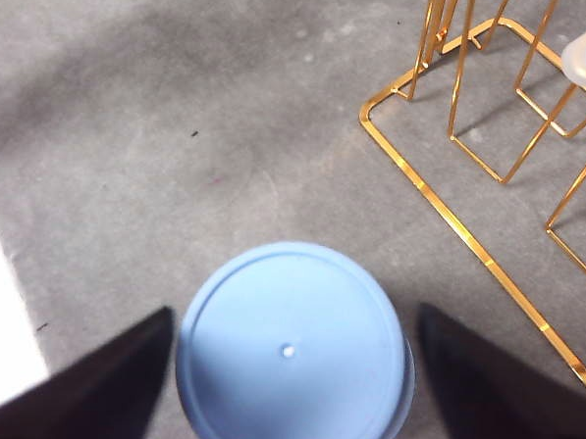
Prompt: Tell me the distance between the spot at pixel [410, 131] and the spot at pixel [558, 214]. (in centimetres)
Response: 9.9 centimetres

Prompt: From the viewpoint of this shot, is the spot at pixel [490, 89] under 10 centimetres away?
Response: No

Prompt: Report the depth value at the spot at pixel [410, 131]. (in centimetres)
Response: 28.8 centimetres

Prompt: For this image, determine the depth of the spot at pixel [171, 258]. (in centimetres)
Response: 28.2 centimetres

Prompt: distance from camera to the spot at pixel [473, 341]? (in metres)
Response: 0.098 metres

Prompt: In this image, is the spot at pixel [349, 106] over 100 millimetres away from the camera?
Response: Yes

